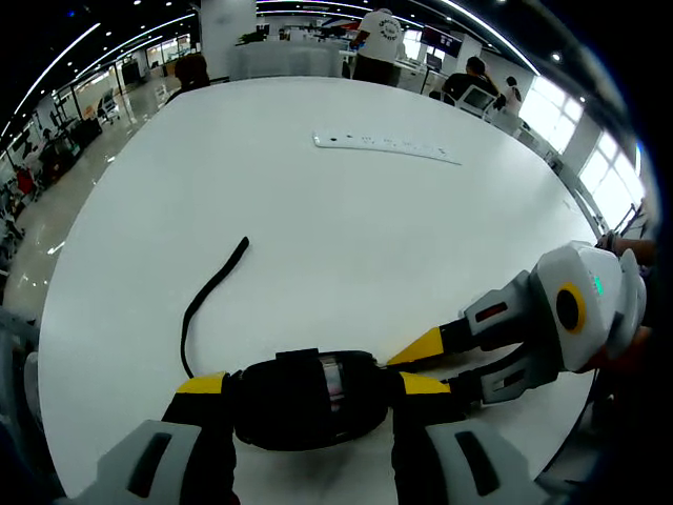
Seen from the camera, the power strip @ (386, 145) lies at a depth of 0.333 metres.
Between pixel (435, 261) and the black tape measure @ (307, 397), the nearer to the camera turns out to be the black tape measure @ (307, 397).
In camera coordinates, pixel (217, 309) has a depth of 0.175 metres.
